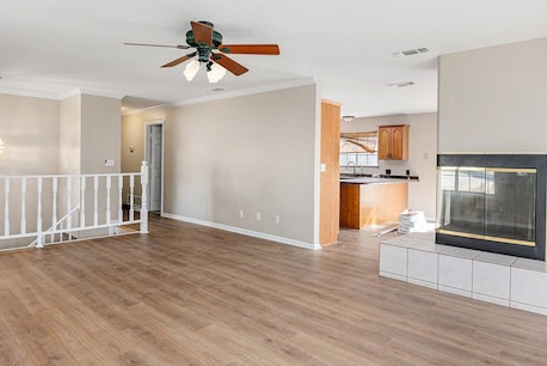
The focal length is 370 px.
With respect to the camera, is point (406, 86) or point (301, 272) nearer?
point (301, 272)

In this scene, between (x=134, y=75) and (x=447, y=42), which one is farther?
(x=134, y=75)

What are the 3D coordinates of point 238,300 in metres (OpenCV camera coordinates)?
(-0.33, 1.06, 3.45)

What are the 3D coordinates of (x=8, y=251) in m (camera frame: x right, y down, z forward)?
(-3.46, 0.89, 4.76)

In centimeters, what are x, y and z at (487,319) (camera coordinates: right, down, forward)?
(175, 111, 323)

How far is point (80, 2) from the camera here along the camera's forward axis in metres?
2.76

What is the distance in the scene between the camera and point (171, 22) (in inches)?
124

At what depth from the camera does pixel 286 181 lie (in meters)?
5.82

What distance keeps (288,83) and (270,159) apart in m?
1.24

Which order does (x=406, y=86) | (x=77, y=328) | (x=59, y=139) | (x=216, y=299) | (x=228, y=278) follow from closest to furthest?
(x=77, y=328), (x=216, y=299), (x=228, y=278), (x=406, y=86), (x=59, y=139)

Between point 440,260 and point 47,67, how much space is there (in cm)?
535

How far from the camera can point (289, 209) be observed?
579cm

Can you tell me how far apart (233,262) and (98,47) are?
2.94m

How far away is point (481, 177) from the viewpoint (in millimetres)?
3946

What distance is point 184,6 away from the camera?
2.82 meters

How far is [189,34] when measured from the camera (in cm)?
304

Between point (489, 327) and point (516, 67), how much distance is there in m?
2.44

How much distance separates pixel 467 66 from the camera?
397cm

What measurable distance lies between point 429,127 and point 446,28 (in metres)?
5.95

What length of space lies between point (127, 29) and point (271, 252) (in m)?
3.34

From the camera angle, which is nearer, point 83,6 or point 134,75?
point 83,6

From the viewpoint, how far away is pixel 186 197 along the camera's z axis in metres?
7.51

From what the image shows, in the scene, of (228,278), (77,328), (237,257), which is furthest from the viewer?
(237,257)
